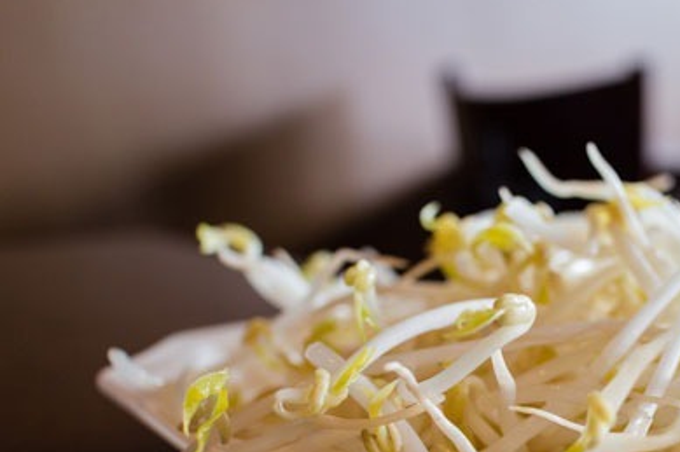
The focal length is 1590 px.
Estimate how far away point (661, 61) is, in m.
4.129
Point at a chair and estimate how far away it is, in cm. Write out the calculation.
Position in the image: (544, 135)
Opposite edges: (458, 150), (642, 116)
Size in the image = sqrt((642 - 458)**2 + (150 - 116)**2) = 187 px
Physical size ~ 38.0 cm
Depth = focal length * physical size / size in the image = 1590 * 38.0 / 187 = 323.1 cm
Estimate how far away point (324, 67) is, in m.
3.453
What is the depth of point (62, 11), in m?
3.025
